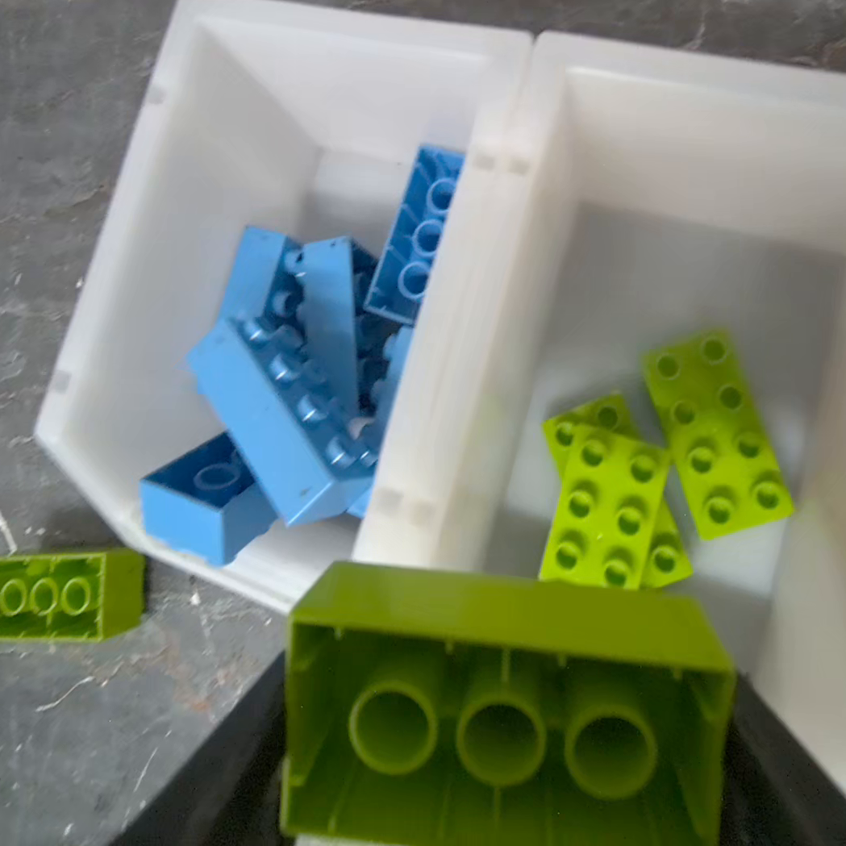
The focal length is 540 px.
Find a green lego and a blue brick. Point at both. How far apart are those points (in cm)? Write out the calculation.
Green lego: at (455, 679), depth ≈ 8.0 cm
Blue brick: at (207, 511), depth ≈ 16.4 cm
Offset across the image ≈ 8.2 cm
Depth offset = 16.4 − 8.0 = 8.4 cm
Distance = √(offset across the image² + depth offset²) = √(8.2² + 8.4²) = 11.7 cm
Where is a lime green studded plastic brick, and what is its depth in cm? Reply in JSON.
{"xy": [729, 471], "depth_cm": 18.1}
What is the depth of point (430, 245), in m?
0.206
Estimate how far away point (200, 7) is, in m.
0.171
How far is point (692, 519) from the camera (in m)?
0.190
